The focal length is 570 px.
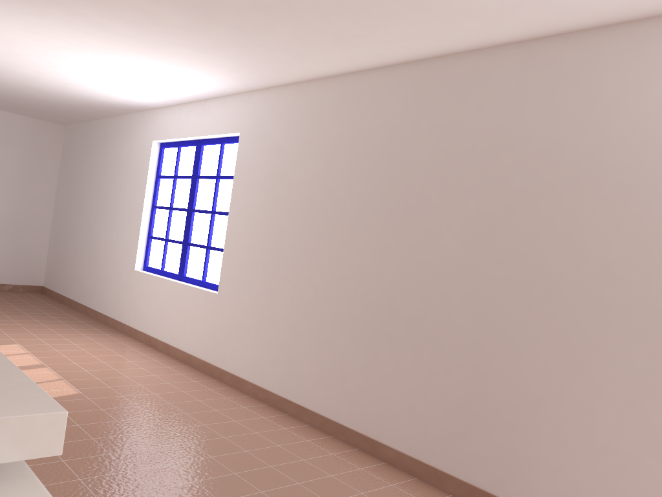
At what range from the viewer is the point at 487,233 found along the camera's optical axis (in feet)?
10.3

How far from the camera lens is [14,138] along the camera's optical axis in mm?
8061

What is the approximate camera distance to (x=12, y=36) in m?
4.34

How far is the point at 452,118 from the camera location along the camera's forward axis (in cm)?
340

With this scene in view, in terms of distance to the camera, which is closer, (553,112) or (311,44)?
(553,112)

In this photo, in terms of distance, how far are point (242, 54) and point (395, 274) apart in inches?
73.6

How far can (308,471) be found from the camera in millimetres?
3184

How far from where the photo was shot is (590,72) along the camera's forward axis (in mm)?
2825

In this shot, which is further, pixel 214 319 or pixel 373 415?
pixel 214 319

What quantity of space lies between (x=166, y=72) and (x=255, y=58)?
110 centimetres

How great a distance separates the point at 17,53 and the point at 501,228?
4.22 m

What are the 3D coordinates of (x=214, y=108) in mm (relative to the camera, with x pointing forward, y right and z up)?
(5410, -1095, 1321)

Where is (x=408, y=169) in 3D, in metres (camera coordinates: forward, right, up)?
(3.61, 0.49, 0.50)

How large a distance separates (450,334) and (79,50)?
11.6 feet

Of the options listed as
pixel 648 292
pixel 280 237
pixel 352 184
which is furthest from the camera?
pixel 280 237

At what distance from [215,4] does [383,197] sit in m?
1.52

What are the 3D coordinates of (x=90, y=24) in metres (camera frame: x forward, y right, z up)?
(3.81, -1.60, 1.49)

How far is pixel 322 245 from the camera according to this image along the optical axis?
4120mm

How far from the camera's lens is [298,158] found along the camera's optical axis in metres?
4.42

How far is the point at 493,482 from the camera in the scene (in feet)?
9.77

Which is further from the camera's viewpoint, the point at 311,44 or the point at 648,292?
the point at 311,44

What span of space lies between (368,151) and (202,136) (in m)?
2.27

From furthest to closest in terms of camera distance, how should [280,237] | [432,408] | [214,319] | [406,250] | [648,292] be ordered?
[214,319] → [280,237] → [406,250] → [432,408] → [648,292]
